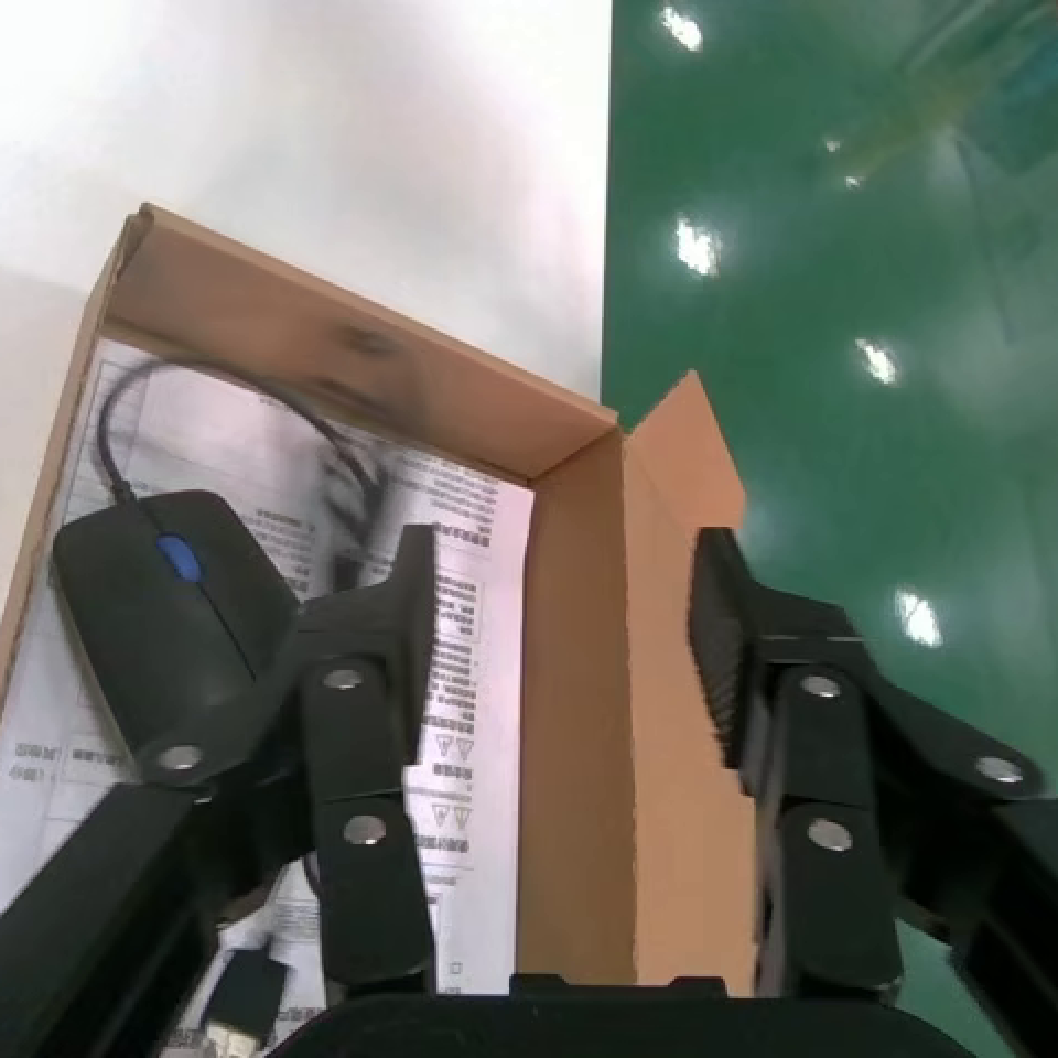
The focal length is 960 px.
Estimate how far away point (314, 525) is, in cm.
30.7
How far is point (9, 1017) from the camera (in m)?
0.08
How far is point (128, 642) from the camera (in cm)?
24.6
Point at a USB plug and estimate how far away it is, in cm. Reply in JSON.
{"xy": [236, 1003], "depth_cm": 24.9}
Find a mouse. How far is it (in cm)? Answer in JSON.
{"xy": [173, 638], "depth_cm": 24.8}
